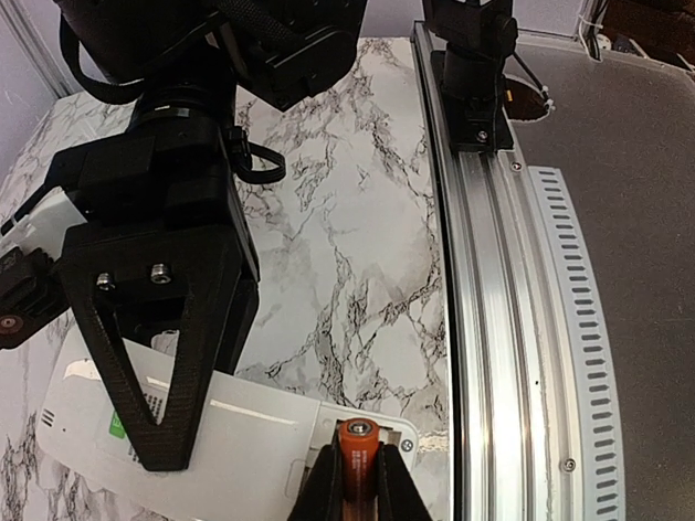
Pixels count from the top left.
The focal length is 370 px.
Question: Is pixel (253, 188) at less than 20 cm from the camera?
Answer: No.

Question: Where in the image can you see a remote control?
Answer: (255, 431)

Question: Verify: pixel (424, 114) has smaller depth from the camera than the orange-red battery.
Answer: No.

